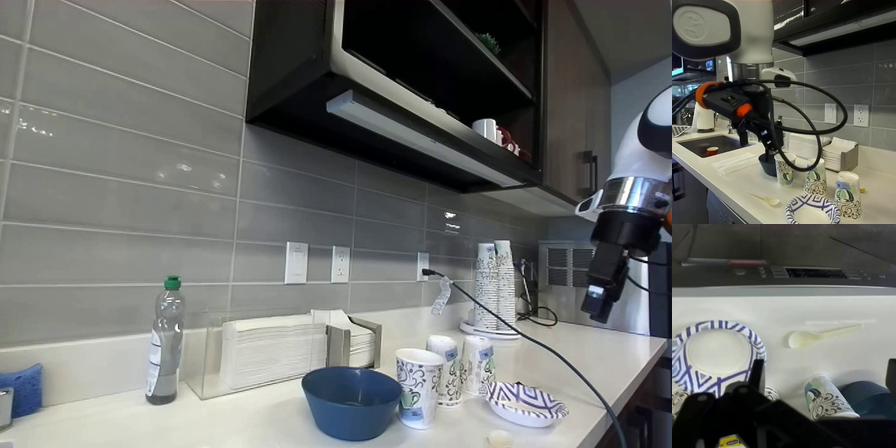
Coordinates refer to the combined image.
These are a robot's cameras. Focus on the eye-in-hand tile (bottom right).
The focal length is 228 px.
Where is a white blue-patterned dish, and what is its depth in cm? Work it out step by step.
Location: (717, 351)
Edge pixels: (672, 380), (753, 332)
Size in the image = √((753 − 672)² + (380 − 332)²) = 94 px
Physical size ≈ 14.6 cm
Distance from the camera = focal length × physical size / size in the image = 228 × 14.6 / 94 = 35.4 cm
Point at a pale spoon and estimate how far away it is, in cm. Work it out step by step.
Location: (823, 336)
Edge pixels: (787, 340), (857, 330)
Size in the image = √((857 − 787)² + (340 − 330)²) = 71 px
Physical size ≈ 13.8 cm
Distance from the camera = focal length × physical size / size in the image = 228 × 13.8 / 71 = 44.3 cm
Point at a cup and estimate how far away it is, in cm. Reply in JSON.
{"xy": [828, 399], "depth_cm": 41.1}
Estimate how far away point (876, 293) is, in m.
0.416
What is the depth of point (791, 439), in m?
0.079
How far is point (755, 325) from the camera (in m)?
0.382
